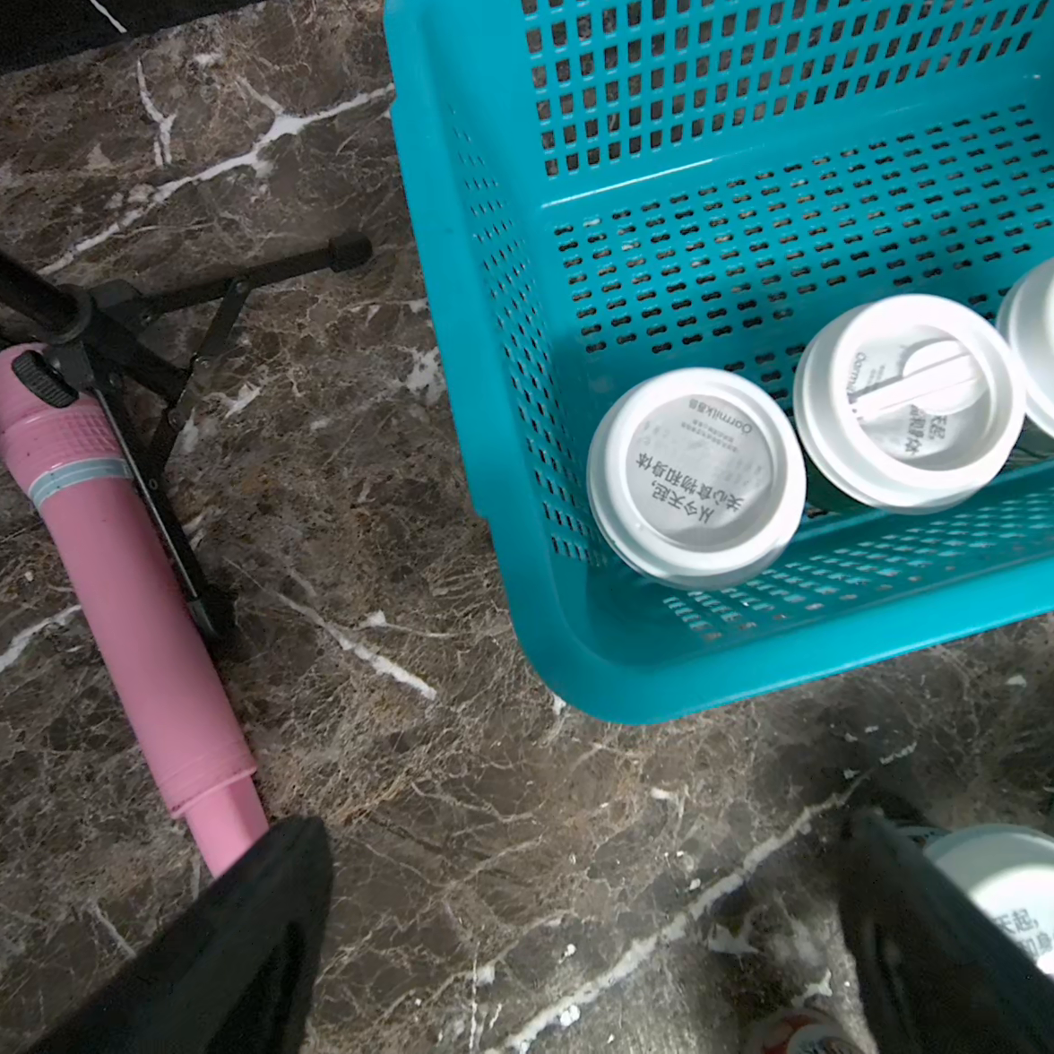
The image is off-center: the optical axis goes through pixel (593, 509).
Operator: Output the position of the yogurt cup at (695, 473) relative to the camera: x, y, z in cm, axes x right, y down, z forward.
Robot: (3.9, -0.9, 20.5)
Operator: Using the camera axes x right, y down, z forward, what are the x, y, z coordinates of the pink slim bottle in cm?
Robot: (-21.4, -1.8, 24.8)
